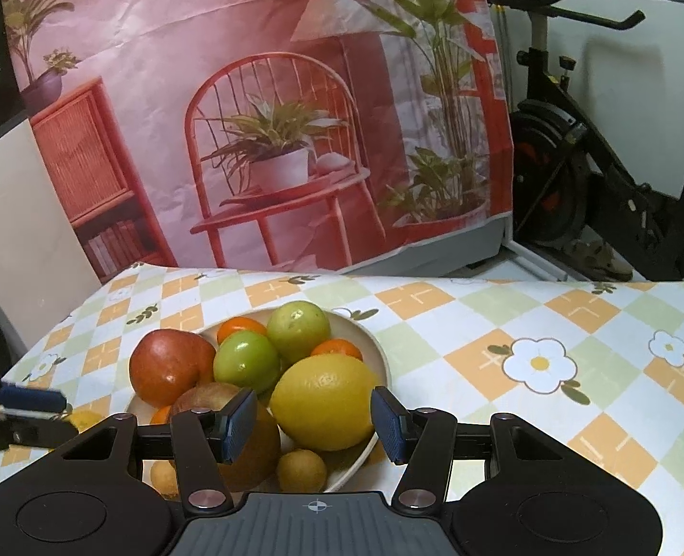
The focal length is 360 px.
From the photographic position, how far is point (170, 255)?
785mm

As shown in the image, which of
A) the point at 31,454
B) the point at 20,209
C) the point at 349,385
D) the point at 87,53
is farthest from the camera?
the point at 20,209

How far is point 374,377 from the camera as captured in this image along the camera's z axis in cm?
18.7

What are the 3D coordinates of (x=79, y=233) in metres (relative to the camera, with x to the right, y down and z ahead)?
(-0.611, -0.120, 0.671)

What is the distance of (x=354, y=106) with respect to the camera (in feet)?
2.633

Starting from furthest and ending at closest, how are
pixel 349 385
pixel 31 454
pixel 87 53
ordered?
pixel 87 53 > pixel 31 454 > pixel 349 385

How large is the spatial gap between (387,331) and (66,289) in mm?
1183

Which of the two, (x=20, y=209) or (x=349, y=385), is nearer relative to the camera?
(x=349, y=385)

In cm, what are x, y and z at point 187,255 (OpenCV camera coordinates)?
(-37.0, -5.8, 80.7)

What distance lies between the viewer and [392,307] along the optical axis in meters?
0.315

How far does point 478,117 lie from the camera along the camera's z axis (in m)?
0.914

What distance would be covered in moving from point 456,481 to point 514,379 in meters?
0.086

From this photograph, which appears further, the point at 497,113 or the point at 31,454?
the point at 497,113

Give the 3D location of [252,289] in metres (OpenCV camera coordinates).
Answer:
(-0.103, 0.012, 0.402)

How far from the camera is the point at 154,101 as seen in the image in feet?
2.068

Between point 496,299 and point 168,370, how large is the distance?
0.270 meters

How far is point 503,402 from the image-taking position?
199 millimetres

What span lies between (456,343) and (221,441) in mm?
204

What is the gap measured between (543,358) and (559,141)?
0.945m

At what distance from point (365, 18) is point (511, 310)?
0.796m

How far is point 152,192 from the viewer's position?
28.05 inches

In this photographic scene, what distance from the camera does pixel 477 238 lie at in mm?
1120

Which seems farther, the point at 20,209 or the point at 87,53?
the point at 20,209
